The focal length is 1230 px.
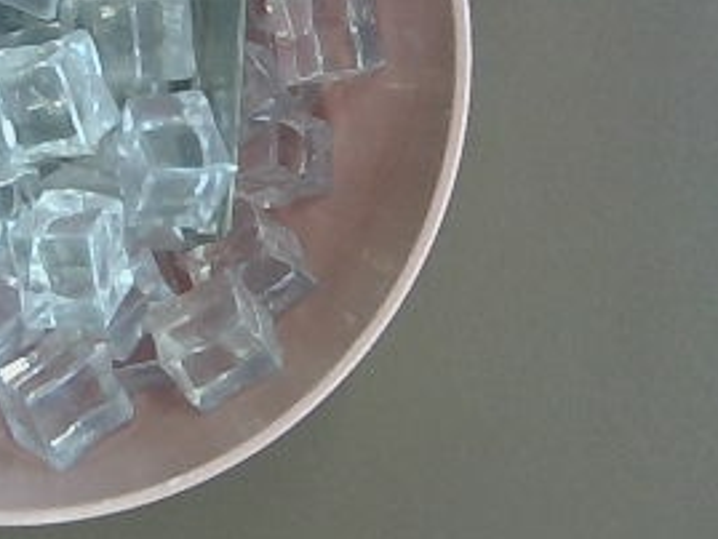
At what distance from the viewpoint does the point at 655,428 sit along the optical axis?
1.285 feet

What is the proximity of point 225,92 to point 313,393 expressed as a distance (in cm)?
6.9

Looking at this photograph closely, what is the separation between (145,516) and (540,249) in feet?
0.47

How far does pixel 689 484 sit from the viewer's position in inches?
15.62

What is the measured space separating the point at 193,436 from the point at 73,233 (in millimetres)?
56

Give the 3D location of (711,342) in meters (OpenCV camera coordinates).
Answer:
(0.102, 0.021, 0.389)

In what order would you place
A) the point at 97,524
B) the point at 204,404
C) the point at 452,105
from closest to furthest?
1. the point at 452,105
2. the point at 204,404
3. the point at 97,524

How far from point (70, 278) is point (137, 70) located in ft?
0.16

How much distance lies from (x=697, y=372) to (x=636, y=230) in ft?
0.15

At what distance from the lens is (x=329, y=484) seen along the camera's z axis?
381 mm

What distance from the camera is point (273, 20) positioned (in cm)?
30.2

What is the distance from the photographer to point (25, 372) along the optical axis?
0.28m

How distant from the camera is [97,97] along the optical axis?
25.8 centimetres

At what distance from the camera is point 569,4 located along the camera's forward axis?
0.36 metres

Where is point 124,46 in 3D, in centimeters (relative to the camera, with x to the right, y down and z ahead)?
(-5.1, -4.8, 26.1)

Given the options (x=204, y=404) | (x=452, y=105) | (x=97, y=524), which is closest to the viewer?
(x=452, y=105)

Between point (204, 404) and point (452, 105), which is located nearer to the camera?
point (452, 105)

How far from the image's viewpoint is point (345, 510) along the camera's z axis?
0.38 m

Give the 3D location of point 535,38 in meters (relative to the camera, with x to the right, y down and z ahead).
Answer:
(0.051, -0.067, 0.364)

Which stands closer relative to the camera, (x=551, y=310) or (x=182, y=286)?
(x=182, y=286)

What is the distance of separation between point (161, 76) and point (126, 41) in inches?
0.43

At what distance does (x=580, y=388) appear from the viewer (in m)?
0.39
